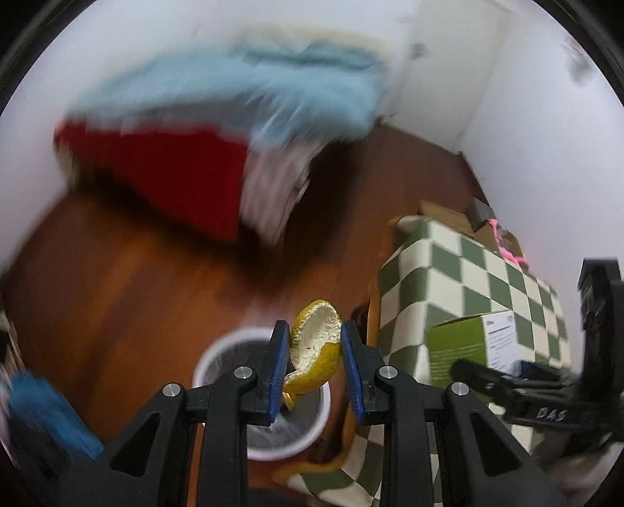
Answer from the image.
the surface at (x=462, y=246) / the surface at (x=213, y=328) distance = 74.4 cm
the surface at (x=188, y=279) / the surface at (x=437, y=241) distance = 80.1 cm
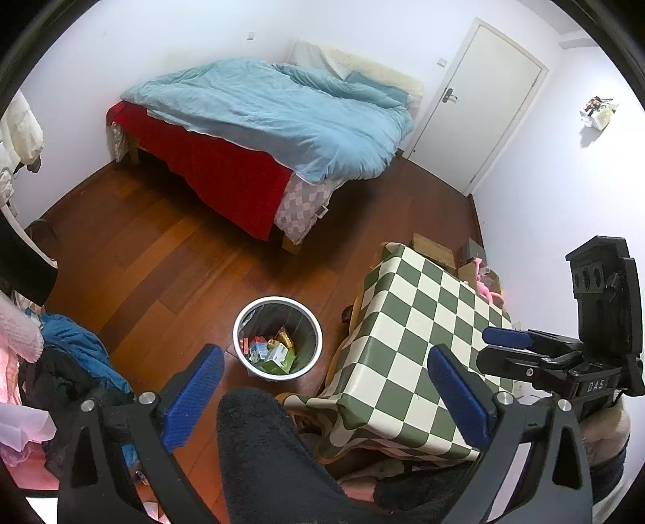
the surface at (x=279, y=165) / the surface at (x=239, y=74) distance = 115.3 cm
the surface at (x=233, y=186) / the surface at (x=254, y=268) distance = 38.0 cm
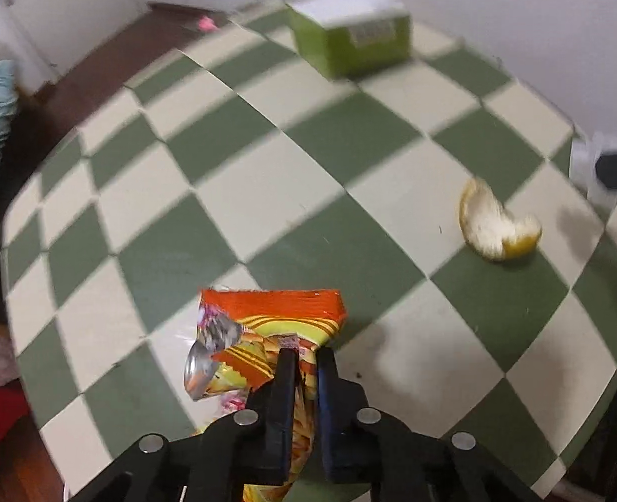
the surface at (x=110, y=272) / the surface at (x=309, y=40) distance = 25.9 cm
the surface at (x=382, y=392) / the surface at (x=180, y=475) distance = 12.0 cm
